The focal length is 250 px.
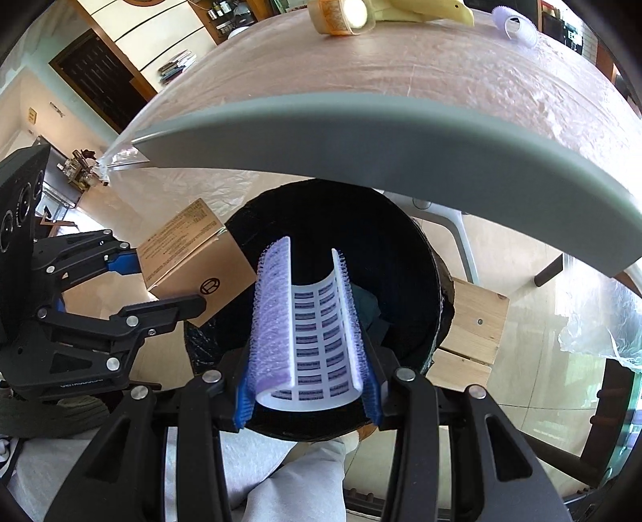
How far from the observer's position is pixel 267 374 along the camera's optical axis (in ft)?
0.252

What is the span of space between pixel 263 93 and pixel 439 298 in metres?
0.184

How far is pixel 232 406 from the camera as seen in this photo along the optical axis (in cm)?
6.6

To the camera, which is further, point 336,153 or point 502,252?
point 502,252

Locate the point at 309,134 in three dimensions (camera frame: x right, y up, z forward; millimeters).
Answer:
(0, 49, 80)

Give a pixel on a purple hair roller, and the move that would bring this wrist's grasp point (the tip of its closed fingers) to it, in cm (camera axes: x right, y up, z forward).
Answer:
(304, 333), offset (-0.3, 1.2, -3.2)

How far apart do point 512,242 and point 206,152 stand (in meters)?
1.112

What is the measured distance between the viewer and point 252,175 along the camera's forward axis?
0.502 metres

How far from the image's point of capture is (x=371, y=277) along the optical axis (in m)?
0.225

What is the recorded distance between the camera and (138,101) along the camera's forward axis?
1.983 metres

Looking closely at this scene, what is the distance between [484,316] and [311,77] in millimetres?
412

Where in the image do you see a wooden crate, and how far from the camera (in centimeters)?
(475, 321), 33.9 centimeters

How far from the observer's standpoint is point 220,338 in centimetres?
24.2

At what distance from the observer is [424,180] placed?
7.4 centimetres

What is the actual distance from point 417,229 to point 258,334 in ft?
0.487

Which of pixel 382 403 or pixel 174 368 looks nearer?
pixel 382 403

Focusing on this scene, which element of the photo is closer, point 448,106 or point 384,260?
point 448,106

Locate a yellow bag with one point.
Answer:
(425,10)

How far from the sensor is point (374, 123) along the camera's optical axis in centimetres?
6.3

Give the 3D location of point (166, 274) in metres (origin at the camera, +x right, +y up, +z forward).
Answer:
(-0.079, -0.002, 0.121)
